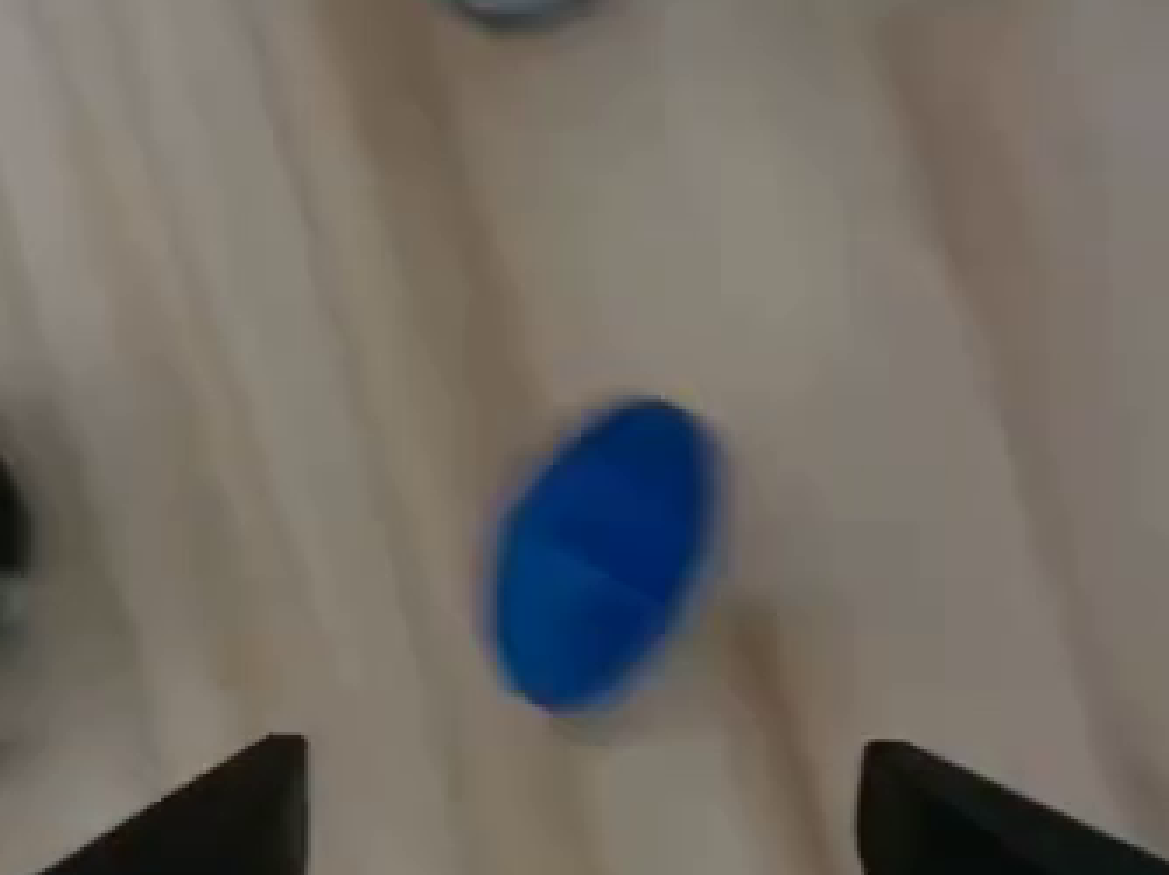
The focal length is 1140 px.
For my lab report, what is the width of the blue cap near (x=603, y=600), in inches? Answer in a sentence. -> A grasp on the blue cap near (x=603, y=600) requires a jaw opening of about 1.5 in.
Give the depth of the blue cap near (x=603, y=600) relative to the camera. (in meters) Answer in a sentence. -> The estimated depth of the blue cap near (x=603, y=600) from the camera is 0.219 m.
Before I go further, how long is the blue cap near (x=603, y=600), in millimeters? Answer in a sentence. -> In real life, the blue cap near (x=603, y=600) is about 65 mm long.
